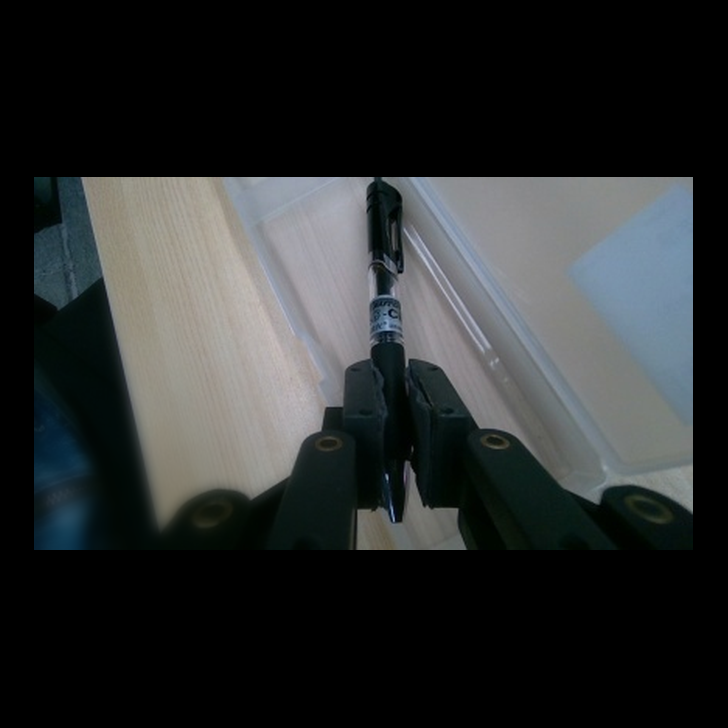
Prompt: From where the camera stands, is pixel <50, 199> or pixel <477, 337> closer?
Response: pixel <477, 337>

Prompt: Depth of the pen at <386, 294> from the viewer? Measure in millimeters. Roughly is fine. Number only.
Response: 120

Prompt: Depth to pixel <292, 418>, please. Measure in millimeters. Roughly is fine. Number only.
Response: 145

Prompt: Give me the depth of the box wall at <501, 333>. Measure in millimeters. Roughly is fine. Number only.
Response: 140

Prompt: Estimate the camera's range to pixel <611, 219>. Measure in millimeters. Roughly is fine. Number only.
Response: 144

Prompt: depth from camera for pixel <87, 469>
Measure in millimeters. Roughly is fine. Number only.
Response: 182

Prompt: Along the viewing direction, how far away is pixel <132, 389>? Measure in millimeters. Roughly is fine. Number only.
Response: 158

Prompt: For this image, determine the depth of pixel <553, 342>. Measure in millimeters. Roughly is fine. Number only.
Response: 136

